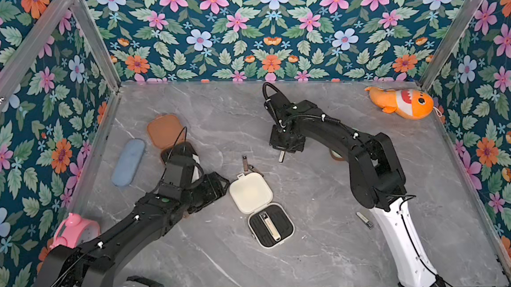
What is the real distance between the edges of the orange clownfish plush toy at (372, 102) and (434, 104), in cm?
19.0
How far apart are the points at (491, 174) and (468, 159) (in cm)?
9.9
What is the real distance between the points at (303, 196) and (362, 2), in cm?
62.5
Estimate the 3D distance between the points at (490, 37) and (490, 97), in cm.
17.2
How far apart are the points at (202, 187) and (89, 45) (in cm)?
66.2
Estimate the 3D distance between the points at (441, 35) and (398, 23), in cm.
16.7
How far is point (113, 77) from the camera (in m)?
1.223
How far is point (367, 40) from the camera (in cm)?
112.4
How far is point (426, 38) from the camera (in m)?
1.114
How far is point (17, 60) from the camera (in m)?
0.736
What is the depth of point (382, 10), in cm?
103.7
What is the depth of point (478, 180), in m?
1.001
